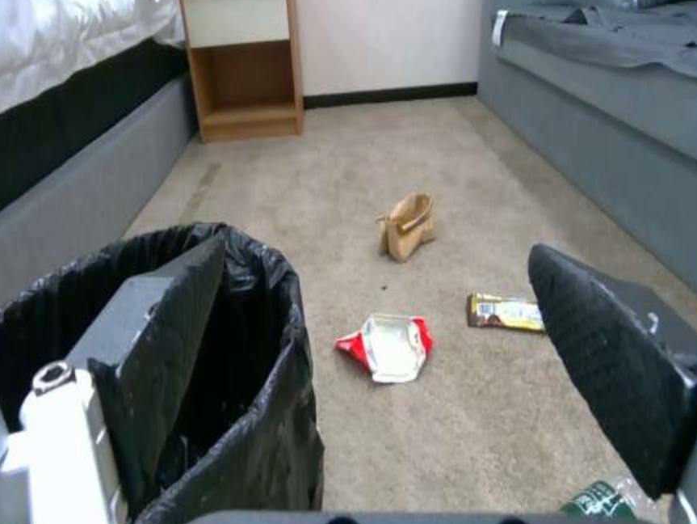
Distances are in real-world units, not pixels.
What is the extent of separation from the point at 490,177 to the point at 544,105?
0.247 m

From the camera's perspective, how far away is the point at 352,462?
53.0 cm

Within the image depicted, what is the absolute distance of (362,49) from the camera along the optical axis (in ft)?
5.804

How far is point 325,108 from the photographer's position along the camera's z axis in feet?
6.050

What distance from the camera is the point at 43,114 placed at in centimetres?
79.4

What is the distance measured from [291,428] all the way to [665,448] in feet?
0.747

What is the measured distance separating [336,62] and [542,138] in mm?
941

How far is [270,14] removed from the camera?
1415 mm

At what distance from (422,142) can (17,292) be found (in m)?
1.193

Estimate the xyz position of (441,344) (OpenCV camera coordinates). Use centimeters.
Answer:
(16.0, 10.6, 68.1)

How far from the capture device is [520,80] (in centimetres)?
134.2

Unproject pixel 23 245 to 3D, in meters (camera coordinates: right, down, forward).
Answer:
(-0.582, -0.022, 0.694)

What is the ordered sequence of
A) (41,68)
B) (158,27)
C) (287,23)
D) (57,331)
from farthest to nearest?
1. (287,23)
2. (158,27)
3. (41,68)
4. (57,331)

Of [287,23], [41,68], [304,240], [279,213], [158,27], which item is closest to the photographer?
[41,68]

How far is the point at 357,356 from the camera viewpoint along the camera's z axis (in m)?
0.632

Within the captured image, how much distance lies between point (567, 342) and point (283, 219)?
0.969 metres

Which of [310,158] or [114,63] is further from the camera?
[310,158]

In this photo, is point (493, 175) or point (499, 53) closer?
point (493, 175)

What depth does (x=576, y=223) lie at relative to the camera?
0.949m

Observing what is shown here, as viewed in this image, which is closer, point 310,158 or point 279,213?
point 279,213

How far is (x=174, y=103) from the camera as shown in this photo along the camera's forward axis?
1.413m

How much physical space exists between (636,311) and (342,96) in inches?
72.85

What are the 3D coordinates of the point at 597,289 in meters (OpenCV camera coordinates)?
(0.064, 0.005, 0.101)
